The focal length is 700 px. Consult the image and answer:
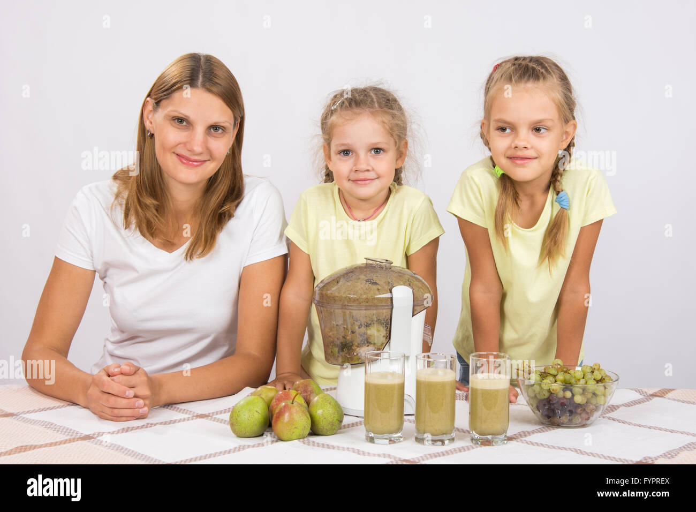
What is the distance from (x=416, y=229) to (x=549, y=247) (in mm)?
398

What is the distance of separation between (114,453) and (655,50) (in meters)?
3.13

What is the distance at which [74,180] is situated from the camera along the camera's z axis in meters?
3.64

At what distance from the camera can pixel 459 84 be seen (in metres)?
3.44

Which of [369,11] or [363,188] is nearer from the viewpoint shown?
[363,188]

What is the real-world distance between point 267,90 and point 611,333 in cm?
213

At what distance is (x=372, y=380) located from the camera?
138 cm

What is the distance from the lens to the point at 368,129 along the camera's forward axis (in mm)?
2064

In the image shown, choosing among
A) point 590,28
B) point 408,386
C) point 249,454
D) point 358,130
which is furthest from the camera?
point 590,28

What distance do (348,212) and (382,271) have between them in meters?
0.60

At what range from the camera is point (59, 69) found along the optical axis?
3.58 meters

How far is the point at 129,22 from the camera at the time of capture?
353 centimetres

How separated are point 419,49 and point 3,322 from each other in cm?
260

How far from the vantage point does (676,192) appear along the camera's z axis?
346cm

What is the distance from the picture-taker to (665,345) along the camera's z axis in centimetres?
355

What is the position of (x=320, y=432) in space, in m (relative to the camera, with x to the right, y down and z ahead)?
(-0.06, 0.36, 1.43)

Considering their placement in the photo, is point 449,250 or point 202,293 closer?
point 202,293

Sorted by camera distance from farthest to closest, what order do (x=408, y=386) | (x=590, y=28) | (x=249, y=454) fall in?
(x=590, y=28)
(x=408, y=386)
(x=249, y=454)

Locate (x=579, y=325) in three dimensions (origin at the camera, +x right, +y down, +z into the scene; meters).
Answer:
(0.69, 0.21, 2.06)

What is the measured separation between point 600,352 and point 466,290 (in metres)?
1.57

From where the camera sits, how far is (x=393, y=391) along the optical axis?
1.36 m

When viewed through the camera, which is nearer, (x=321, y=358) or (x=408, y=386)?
(x=408, y=386)

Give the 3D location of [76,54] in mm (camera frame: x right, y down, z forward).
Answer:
(-1391, -1029, 3568)
